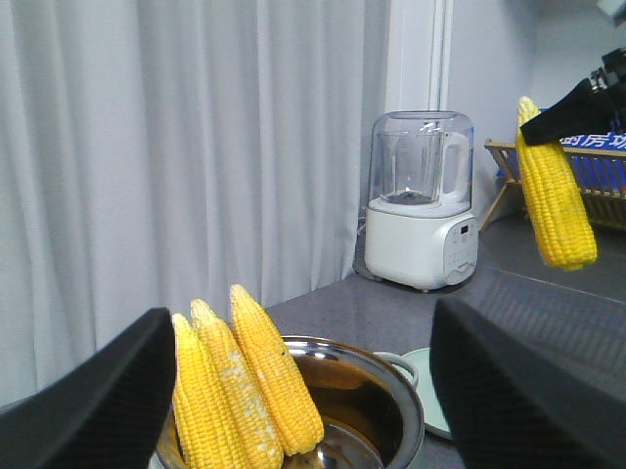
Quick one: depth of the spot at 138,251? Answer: 73.9 centimetres.
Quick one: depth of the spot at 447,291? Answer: 100.7 centimetres.
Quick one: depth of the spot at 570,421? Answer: 6.8 centimetres.
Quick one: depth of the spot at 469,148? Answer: 102.7 centimetres.
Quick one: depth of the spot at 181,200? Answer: 79.7 centimetres.
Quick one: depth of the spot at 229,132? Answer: 82.5 centimetres.
